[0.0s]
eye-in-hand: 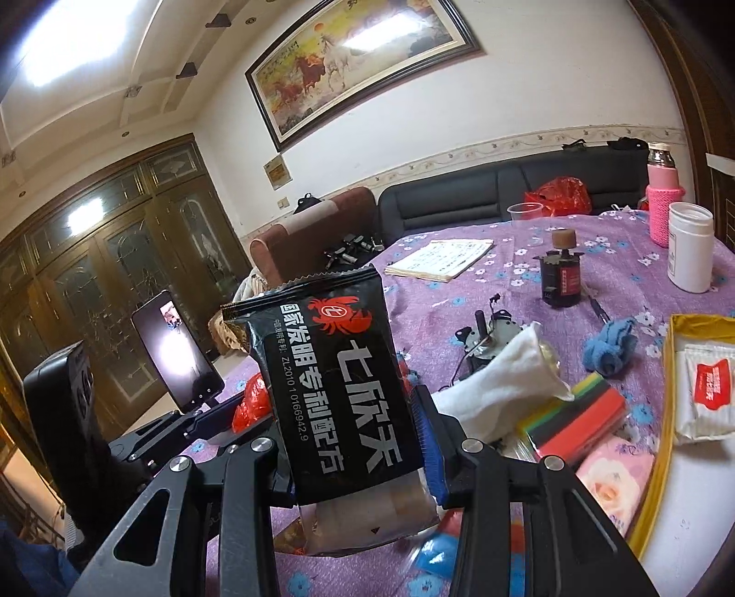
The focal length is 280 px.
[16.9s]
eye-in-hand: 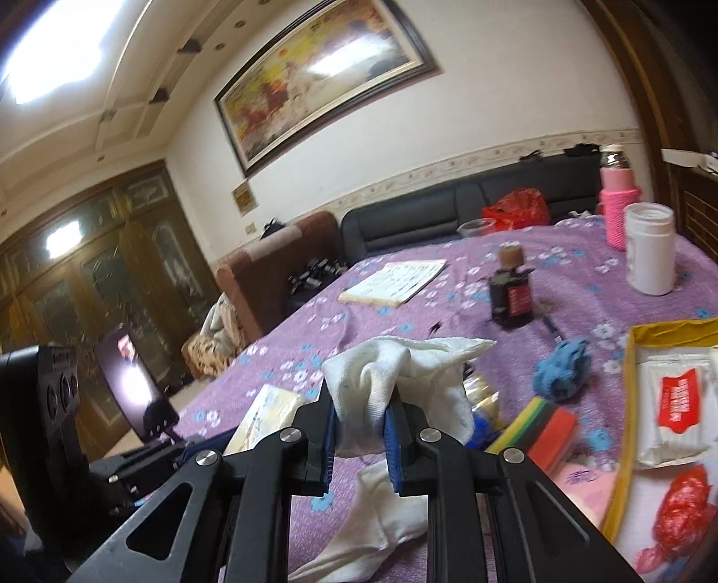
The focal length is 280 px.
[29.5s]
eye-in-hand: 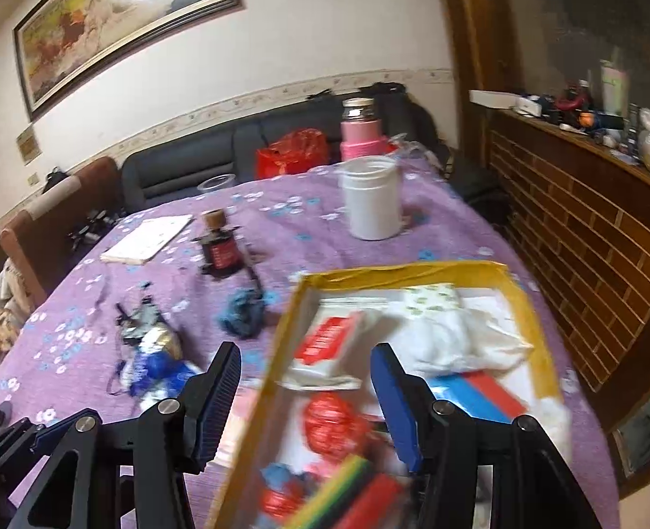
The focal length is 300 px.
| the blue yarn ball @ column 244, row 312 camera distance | 31 cm |
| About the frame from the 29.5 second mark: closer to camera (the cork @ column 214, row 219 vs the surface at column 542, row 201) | the cork @ column 214, row 219 |
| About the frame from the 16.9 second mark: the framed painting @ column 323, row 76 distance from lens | 142 cm |
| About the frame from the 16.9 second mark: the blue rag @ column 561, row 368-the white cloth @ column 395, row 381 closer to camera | the white cloth |
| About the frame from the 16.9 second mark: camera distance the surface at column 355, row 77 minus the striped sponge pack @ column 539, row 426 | 121 cm |
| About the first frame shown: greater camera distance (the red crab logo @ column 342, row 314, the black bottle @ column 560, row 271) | the black bottle |
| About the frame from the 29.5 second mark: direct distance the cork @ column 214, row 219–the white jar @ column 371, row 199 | 22 cm |
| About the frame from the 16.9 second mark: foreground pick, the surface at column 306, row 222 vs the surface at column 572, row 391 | the surface at column 572, row 391 |
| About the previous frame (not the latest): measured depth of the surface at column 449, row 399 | 11 cm |
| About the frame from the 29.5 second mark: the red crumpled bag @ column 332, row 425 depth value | 19 cm |
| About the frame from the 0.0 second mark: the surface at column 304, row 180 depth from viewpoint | 223 cm |
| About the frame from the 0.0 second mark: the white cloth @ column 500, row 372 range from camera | 15 cm |
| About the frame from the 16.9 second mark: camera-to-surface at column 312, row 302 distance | 67 cm |
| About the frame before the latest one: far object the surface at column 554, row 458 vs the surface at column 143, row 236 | the surface at column 143, row 236 |
